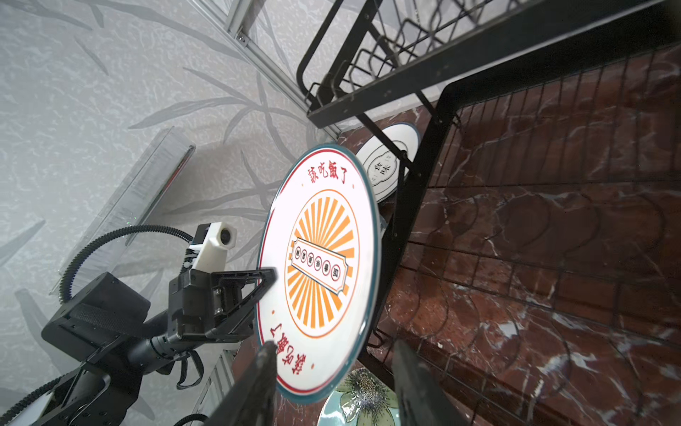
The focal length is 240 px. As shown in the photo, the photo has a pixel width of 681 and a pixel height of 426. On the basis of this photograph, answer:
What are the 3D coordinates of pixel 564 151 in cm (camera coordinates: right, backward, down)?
(28.1, -28.8, -7.1)

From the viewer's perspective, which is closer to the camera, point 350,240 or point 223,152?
point 350,240

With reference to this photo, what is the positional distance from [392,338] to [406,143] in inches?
13.66

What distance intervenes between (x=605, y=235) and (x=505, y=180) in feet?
0.381

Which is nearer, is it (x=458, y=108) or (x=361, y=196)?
(x=361, y=196)

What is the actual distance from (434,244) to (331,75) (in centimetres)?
25.9

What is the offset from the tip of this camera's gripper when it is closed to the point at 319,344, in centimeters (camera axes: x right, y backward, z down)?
(-1.1, -8.9, 4.2)

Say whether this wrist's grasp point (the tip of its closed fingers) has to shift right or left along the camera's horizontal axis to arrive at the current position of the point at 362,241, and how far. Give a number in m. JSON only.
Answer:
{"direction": "right", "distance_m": 0.020}

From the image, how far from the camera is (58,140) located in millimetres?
484

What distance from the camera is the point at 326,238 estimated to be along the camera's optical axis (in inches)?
8.37

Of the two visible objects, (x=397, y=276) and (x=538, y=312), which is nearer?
(x=538, y=312)

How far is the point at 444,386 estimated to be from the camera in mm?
270

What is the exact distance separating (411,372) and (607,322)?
0.254 meters

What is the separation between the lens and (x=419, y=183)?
1.211 ft

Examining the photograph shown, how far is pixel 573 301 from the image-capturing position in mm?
227

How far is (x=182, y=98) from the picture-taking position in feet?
1.960

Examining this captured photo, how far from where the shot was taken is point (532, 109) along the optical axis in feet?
1.121

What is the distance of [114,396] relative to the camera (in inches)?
9.87

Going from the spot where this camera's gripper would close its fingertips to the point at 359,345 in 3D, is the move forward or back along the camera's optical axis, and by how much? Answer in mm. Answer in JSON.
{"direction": "forward", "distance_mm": 43}

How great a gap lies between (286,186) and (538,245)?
291 millimetres

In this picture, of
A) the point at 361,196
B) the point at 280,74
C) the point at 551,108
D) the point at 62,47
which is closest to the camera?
the point at 361,196

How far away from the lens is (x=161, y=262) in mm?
599

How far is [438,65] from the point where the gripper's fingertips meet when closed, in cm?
14.6

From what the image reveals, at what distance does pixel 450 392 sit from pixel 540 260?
0.545 feet

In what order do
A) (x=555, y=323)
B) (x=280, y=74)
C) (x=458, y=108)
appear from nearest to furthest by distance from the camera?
(x=555, y=323)
(x=458, y=108)
(x=280, y=74)

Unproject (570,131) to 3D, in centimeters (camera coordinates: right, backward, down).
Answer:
(29.3, -29.3, -9.5)

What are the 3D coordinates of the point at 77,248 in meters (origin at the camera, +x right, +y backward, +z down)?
(-0.538, -0.503, 0.067)
